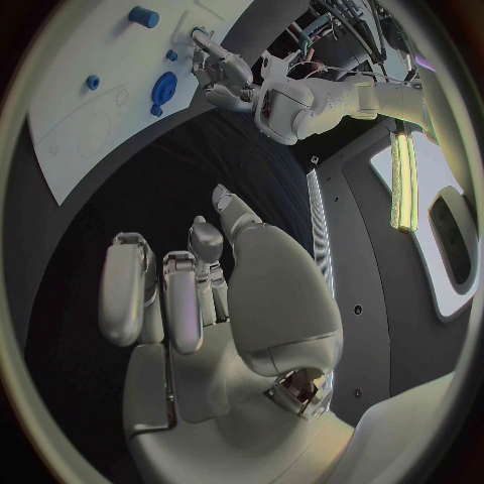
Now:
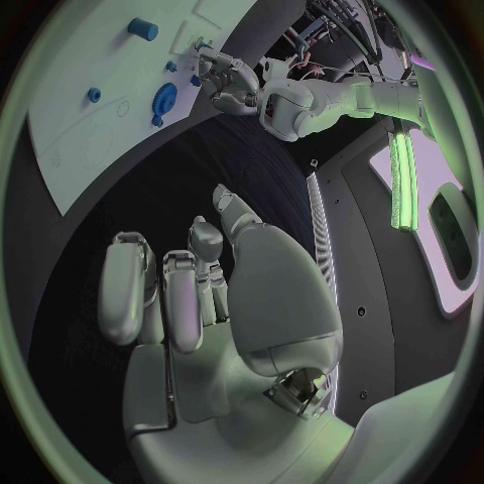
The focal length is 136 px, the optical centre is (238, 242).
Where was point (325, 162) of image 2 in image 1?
[325, 160]
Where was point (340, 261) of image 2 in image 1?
[338, 261]
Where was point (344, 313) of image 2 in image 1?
[341, 311]
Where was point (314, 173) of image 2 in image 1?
[314, 170]
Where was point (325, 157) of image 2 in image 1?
[325, 155]
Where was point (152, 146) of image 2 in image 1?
[151, 137]
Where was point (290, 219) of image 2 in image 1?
[289, 215]
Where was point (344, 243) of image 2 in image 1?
[342, 241]
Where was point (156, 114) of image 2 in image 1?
[155, 103]
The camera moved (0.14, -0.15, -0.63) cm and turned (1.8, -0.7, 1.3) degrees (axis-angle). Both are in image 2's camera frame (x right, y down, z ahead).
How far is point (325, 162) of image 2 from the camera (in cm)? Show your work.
In image 1: (325, 160)
Lens distortion: too large to triangulate
Depth by eye ≈ 256.3 cm
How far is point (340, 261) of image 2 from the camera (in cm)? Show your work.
In image 1: (338, 261)
Lens distortion: too large to triangulate
Depth by eye ≈ 133.7 cm
